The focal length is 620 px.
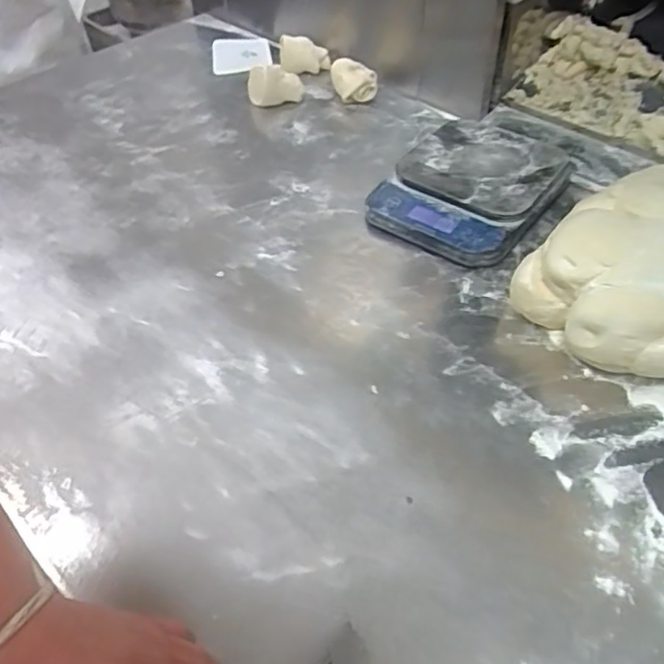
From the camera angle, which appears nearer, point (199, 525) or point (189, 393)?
point (199, 525)

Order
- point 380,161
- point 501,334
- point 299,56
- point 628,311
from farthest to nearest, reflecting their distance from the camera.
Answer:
point 299,56, point 380,161, point 501,334, point 628,311

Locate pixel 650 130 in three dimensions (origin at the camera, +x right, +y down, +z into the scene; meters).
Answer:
(0.362, -0.229, 0.701)

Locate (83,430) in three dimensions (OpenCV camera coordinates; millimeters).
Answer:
(-195, 77, 484)

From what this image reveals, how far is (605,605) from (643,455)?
0.12 metres

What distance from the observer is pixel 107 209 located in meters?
0.68

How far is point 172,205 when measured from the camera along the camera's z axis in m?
0.68

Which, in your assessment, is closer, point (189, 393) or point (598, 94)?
point (189, 393)

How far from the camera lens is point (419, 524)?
41.9 centimetres

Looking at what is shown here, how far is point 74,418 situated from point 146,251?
0.21 metres

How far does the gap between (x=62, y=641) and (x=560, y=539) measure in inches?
11.90

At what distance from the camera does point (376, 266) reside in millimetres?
601

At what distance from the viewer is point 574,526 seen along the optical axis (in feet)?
1.36

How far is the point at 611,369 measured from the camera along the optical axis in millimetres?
496

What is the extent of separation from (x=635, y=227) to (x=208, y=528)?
1.352 feet

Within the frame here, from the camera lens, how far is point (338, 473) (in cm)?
44.7

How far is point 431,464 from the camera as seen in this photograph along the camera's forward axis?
1.475 feet

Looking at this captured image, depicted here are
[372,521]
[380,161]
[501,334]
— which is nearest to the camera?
[372,521]

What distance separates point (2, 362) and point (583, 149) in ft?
2.13

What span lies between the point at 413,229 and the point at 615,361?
0.760ft

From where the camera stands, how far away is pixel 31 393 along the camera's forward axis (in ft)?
1.67

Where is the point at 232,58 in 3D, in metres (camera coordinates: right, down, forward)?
(-0.156, -0.429, 0.968)
